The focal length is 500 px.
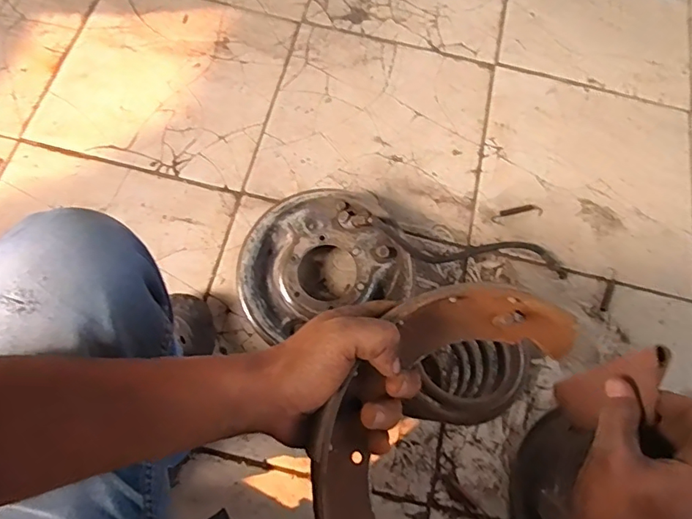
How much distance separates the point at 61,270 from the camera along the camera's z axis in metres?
0.34

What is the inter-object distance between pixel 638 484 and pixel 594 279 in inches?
24.64

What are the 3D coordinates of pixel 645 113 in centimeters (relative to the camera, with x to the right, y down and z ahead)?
(59.5, -29.2, 97.9)

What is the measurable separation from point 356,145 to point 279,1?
380 mm

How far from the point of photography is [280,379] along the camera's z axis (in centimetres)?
29.9

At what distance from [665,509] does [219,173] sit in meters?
0.76

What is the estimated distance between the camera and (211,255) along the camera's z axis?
823 millimetres

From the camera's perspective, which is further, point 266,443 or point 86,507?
point 266,443

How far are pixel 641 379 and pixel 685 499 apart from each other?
0.257 feet

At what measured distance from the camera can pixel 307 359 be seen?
296 mm

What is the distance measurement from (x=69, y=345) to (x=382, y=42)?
0.87m

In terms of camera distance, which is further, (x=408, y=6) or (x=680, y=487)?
(x=408, y=6)

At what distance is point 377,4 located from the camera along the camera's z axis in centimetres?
102.4

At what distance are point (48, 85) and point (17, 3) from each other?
210mm

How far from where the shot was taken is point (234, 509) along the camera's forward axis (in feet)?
2.33

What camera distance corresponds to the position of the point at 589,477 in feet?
1.01

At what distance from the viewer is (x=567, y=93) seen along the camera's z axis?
972 millimetres

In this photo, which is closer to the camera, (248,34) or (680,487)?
(680,487)

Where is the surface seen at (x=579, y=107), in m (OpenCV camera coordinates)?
(0.459, -0.300, 0.966)

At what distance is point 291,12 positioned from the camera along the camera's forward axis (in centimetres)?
99.6

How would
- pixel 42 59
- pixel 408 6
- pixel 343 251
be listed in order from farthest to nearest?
pixel 408 6, pixel 42 59, pixel 343 251

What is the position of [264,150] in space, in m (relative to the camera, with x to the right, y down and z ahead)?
(-0.149, -0.200, 0.891)

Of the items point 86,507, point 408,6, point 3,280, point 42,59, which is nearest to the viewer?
point 3,280
